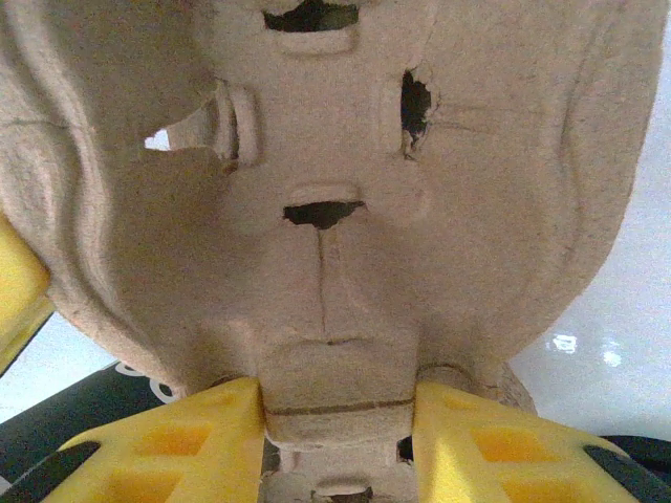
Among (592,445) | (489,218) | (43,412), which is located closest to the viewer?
(592,445)

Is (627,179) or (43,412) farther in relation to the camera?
(43,412)

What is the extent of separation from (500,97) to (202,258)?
0.067 metres

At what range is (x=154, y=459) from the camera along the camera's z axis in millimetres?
60

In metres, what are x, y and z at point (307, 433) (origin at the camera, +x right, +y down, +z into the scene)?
(-0.005, 0.038, 0.086)

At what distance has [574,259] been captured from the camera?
76mm

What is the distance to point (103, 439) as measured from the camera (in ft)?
0.213

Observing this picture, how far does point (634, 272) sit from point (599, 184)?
0.076m

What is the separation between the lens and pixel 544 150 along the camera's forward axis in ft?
0.237

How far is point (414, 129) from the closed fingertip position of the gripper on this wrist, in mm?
64

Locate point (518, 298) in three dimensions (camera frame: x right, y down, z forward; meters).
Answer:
(0.037, 0.009, 0.083)

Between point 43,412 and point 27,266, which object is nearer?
point 27,266

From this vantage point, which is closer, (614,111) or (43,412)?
(614,111)

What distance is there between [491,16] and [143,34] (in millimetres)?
62

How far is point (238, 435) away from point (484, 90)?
0.078 meters

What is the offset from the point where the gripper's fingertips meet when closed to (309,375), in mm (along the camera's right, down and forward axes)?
(-6, -9, -11)

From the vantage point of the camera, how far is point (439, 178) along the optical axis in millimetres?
92

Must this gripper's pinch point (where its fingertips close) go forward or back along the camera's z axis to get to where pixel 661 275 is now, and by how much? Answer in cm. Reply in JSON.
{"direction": "forward", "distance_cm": 3.1}

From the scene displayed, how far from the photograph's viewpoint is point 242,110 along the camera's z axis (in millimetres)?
90

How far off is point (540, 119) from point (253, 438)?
0.262ft

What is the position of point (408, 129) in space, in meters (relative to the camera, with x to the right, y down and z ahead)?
(0.017, -0.028, 0.095)

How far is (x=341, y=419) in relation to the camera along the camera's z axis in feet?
0.282

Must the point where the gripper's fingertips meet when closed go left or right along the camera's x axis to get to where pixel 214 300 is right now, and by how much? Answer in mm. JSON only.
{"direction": "left", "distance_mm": 26}

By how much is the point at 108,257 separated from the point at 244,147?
39 mm

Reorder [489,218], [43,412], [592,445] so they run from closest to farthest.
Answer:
[592,445] < [489,218] < [43,412]

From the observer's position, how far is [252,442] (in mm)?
80

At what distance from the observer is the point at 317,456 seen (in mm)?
96
